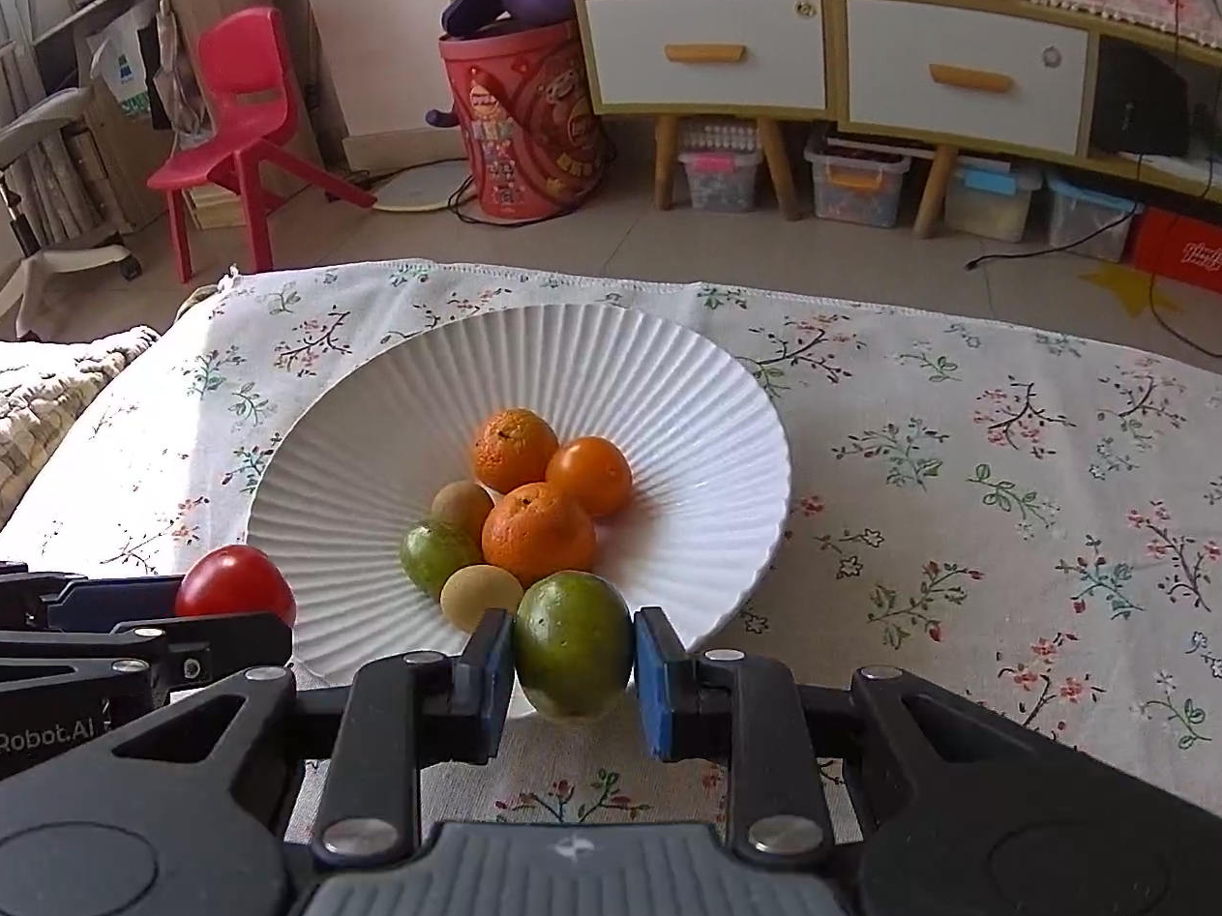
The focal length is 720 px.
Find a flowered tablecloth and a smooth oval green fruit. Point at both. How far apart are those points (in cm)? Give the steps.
Flowered tablecloth: pixel (1014, 479), depth ≈ 28.0 cm
Smooth oval green fruit: pixel (574, 658), depth ≈ 13.2 cm
Offset in the image plane ≈ 20.0 cm
Depth offset = 28.0 - 13.2 = 14.8 cm
Straight-line distance = √(offset in the image plane² + depth offset²) = √(20.0² + 14.8²) = 24.9 cm
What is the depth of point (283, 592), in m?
0.196
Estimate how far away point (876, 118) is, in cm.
91.4
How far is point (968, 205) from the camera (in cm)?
98.3
